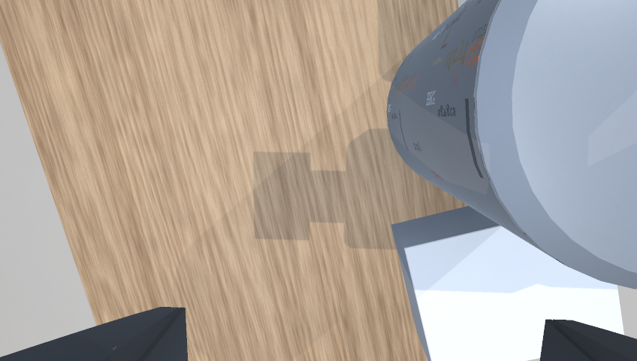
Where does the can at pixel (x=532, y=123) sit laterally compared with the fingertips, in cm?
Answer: Roughly 2.4 centimetres to the right.
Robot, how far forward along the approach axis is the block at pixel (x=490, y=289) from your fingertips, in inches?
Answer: Still 1.9 inches.
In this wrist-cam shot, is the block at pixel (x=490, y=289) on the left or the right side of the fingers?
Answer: I'd say right.
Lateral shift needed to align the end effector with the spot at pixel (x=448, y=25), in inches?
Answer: For the spot at pixel (x=448, y=25): 0.9 inches to the right.
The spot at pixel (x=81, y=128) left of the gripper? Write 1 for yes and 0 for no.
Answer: 1
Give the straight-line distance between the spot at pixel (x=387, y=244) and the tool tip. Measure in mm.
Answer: I estimate 85 millimetres.
